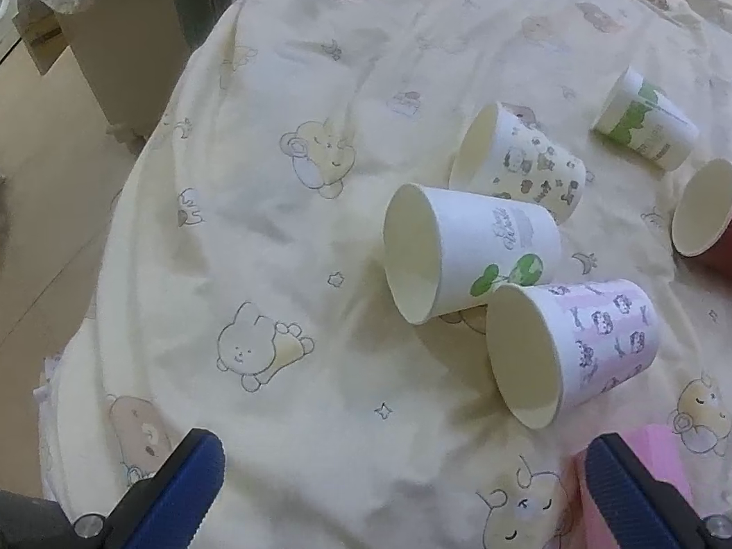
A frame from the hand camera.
If the photo is rotated 180 degrees, on which side of the white cup at pixel (452, 244) does the patterned cup at pixel (726, 225) appear, left or right? left
Which way should I push the white cup at pixel (452, 244) to get it closer to the green-print cup at pixel (637, 119): right or left, from the camera's view? right
Which side edge of the image, left or right, would the green-print cup at pixel (637, 119) reach if pushed sideways along the longest route out? left
Suppose someone stood far beyond both objects, looking straight back toward the camera. Which would be nearer to them, the white cup at pixel (452, 244) or the green-print cup at pixel (637, 119)? the green-print cup
Suppose the green-print cup at pixel (637, 119) and the white cup at pixel (452, 244) traded spots. Would the green-print cup at pixel (637, 119) then be nearer the camera than the white cup at pixel (452, 244)? yes
